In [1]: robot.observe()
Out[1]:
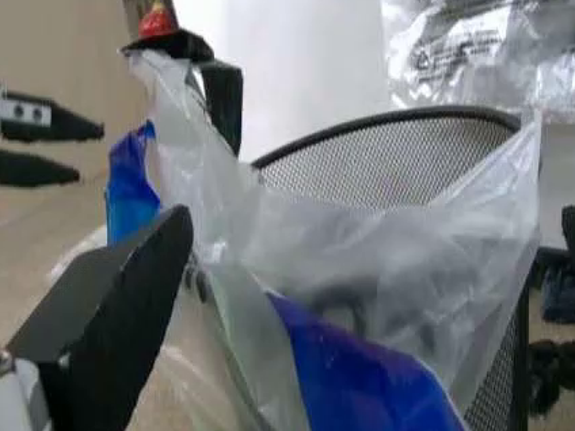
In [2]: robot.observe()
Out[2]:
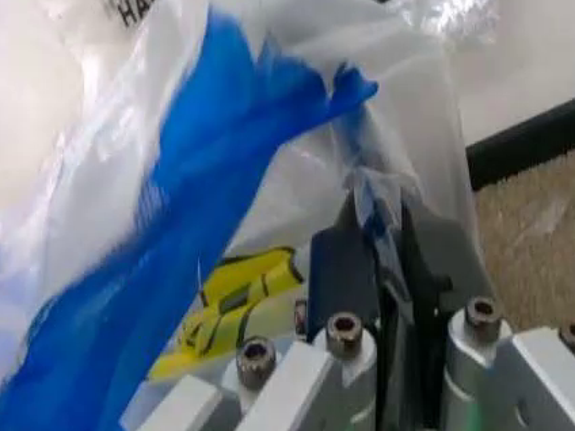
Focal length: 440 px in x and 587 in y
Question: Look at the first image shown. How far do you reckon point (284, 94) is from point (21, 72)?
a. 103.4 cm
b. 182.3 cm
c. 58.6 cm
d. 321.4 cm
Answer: b

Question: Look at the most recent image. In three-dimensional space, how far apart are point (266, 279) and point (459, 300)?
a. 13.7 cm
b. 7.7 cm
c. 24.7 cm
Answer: b

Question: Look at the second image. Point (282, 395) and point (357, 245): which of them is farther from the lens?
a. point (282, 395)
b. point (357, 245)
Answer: b

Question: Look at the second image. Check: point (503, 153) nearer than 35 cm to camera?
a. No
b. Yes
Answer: a

